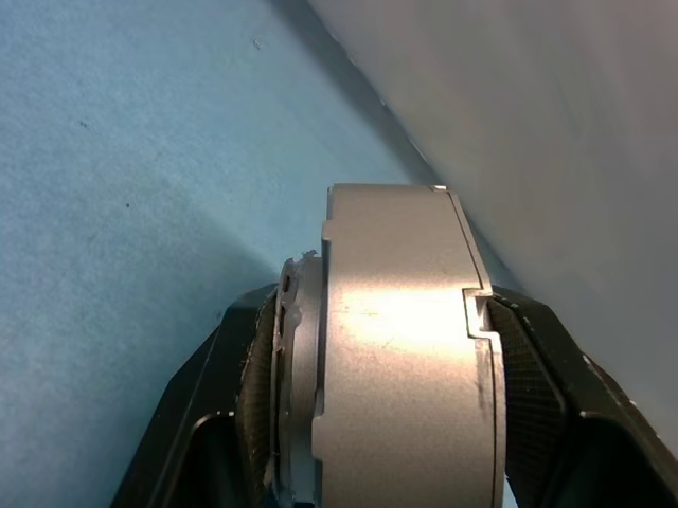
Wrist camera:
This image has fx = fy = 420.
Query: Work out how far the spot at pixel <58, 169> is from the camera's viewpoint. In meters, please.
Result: 0.105 m
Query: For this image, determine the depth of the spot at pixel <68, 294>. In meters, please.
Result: 0.091 m
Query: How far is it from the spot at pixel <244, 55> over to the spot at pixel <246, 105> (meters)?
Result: 0.048 m
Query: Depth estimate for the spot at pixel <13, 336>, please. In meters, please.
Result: 0.080 m
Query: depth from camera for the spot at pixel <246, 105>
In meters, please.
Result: 0.200 m
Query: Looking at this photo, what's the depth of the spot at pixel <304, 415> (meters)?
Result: 0.073 m
